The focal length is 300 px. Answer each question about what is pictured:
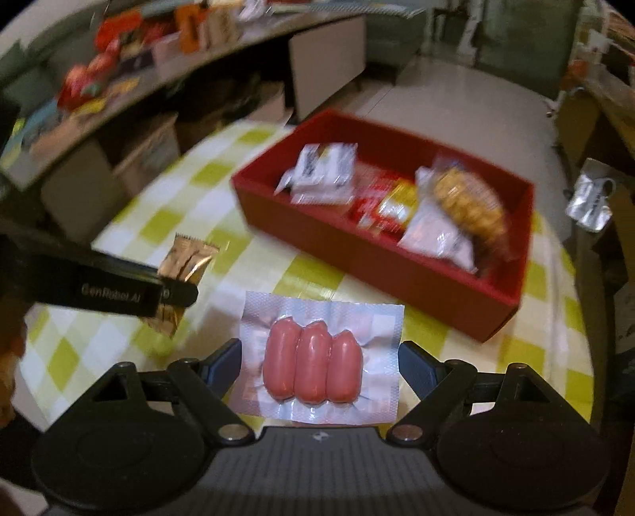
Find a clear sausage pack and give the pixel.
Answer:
(318, 359)

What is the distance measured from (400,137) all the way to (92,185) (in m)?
0.433

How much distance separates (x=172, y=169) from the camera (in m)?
0.418

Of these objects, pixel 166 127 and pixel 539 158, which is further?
pixel 539 158

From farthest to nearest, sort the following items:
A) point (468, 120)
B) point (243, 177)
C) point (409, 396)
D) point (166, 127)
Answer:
1. point (468, 120)
2. point (166, 127)
3. point (243, 177)
4. point (409, 396)

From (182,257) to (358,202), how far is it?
20.0 cm

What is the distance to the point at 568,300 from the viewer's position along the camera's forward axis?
0.276 metres

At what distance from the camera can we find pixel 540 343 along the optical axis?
22.3cm

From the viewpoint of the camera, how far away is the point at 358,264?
25.7cm

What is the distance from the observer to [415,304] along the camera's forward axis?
9.81 inches

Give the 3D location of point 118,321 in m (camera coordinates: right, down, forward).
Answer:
(-0.221, 0.050, 0.268)

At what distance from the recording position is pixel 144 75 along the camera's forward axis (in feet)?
1.403

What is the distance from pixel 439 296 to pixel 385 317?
11.0 cm

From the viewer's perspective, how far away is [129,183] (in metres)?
0.421

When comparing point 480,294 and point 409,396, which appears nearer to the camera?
point 480,294

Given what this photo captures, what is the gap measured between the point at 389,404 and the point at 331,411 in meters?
0.027

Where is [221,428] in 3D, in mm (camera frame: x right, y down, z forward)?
(-21, 33, 56)

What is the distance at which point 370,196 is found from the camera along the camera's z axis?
327mm
